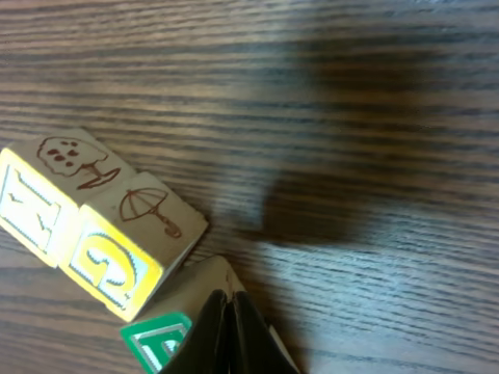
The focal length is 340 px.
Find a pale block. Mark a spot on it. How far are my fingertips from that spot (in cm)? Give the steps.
Where the fingertips would meet: at (227, 309), depth: about 9.5 cm
Pale block: at (58, 167), depth: about 10.0 cm
Ahead = object depth - fingertip depth = 10.0 - 9.5 = 0.5 cm
Right of the fingertips: about -5.0 cm
Down from the fingertips: about -4.0 cm
Distance = sqrt(ahead^2 + right^2 + down^2) = sqrt(0.5^2 + (-5.0)^2 + (-4.0)^2) = 6.4 cm
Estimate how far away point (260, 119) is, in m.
0.098
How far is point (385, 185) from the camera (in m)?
0.092
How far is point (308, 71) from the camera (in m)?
0.089
